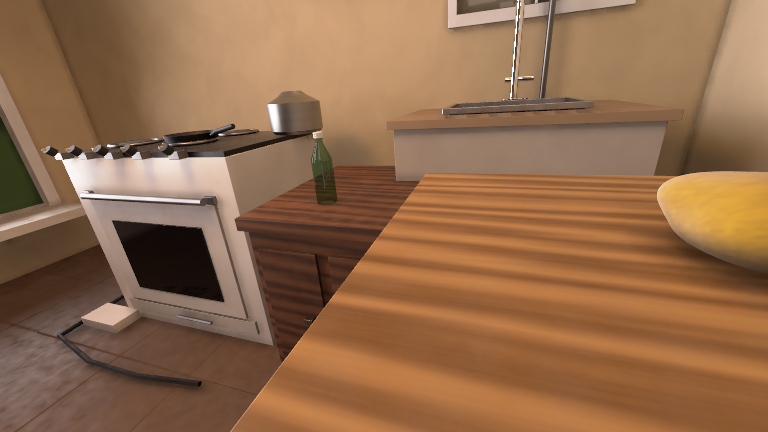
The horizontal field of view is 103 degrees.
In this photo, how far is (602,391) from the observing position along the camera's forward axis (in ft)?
0.605

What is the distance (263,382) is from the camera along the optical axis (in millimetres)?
1229

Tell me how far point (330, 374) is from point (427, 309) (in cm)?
9.6

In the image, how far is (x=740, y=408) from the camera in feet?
0.557

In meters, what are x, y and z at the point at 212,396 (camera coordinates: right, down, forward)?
(-0.657, 0.691, 1.185)

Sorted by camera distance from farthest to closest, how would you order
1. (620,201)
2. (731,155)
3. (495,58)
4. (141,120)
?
(141,120) → (495,58) → (731,155) → (620,201)

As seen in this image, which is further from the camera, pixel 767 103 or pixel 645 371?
pixel 767 103

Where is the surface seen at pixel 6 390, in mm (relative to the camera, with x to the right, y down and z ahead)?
(-1559, 720, 1278)

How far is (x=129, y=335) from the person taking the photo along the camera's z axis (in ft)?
5.052

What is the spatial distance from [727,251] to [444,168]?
33.96 inches

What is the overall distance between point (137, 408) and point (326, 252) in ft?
3.349

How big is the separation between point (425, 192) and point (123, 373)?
1.536 metres

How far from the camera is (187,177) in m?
1.183

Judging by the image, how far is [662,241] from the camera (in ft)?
1.126

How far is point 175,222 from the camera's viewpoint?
1283mm

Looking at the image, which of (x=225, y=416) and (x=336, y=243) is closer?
(x=336, y=243)

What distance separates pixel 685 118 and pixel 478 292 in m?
1.713

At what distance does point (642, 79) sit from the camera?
4.440 ft

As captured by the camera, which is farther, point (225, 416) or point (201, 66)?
point (201, 66)

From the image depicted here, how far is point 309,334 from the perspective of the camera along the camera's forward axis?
0.806 feet

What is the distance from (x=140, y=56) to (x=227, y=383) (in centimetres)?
224.9

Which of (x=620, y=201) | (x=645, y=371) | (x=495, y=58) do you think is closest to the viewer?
(x=645, y=371)

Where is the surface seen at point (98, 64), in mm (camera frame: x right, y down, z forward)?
(-2103, -1116, 2279)
